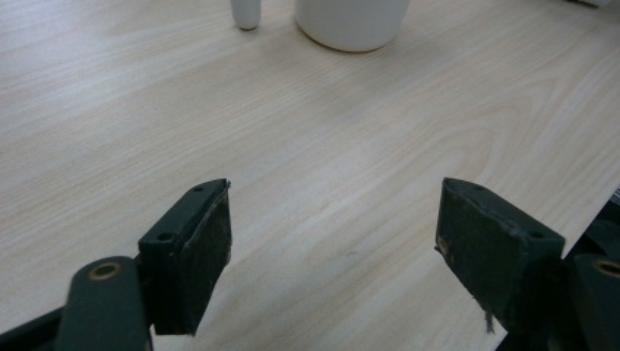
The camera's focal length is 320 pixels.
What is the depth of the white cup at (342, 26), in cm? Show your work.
Actual span ≈ 6.1 cm
Endpoints: (299, 26), (398, 26)
Span in pixels = 398 - 299 = 99 px
Distance = focal length * actual span / span in pixels = 320 * 6.1 / 99 = 19.7 cm
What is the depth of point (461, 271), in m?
0.08
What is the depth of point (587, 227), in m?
0.15
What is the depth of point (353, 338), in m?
0.11
